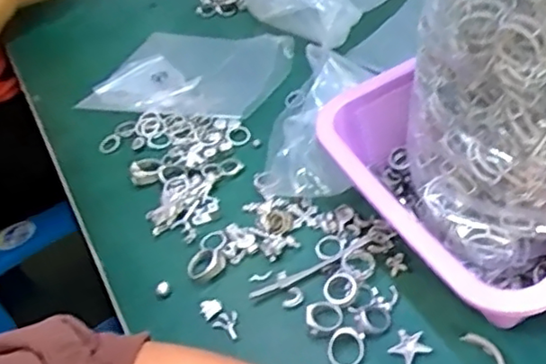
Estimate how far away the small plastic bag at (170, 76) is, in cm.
63.1
